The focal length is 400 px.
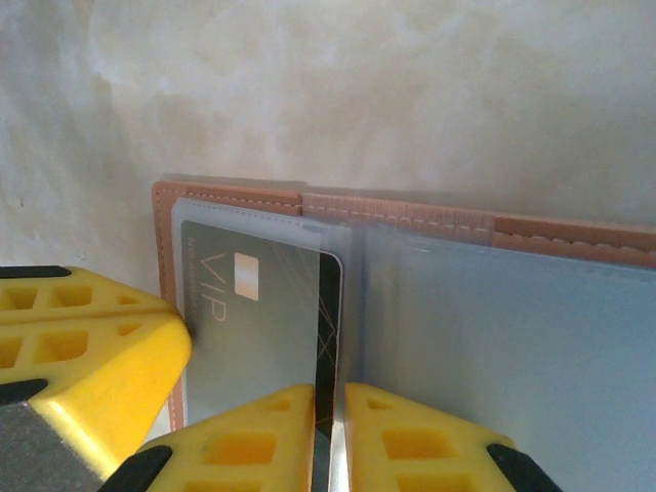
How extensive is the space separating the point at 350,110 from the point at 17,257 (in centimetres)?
21.8

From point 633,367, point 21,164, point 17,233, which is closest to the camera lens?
point 633,367

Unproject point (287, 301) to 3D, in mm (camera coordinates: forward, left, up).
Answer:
(96, 10, -12)

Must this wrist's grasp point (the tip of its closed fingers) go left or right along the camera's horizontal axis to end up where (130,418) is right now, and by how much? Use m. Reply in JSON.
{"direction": "left", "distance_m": 0.049}

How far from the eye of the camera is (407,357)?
0.280ft

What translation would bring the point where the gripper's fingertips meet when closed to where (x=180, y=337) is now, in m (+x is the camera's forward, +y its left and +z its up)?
(0.020, 0.042, 0.011)

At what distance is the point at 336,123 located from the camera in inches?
3.39

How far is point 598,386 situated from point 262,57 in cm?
9.4

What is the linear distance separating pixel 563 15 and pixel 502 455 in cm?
6.7

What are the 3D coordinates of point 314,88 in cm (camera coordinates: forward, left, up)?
(8.7, 0.3, 3.5)

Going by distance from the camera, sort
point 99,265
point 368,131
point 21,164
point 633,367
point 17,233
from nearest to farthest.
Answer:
point 633,367
point 368,131
point 99,265
point 21,164
point 17,233

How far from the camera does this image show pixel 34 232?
194 mm

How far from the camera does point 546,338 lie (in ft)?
0.226

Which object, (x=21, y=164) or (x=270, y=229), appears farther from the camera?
(x=21, y=164)

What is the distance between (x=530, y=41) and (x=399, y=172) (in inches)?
1.20

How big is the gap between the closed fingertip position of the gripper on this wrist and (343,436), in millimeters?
9

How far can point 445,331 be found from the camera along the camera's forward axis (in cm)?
7.9

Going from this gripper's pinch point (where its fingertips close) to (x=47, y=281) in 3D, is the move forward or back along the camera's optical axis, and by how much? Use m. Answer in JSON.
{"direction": "forward", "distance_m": 0.019}

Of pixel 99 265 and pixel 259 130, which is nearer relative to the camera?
pixel 259 130

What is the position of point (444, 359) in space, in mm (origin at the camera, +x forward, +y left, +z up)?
(81, -23, -22)

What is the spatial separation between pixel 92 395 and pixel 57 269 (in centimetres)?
5.0

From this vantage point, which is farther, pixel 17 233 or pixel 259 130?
pixel 17 233

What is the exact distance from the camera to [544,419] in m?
0.072

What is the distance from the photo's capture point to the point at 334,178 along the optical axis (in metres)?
0.090

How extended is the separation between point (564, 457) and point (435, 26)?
80mm

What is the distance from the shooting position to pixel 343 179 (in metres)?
0.088

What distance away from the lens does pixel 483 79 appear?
68 millimetres
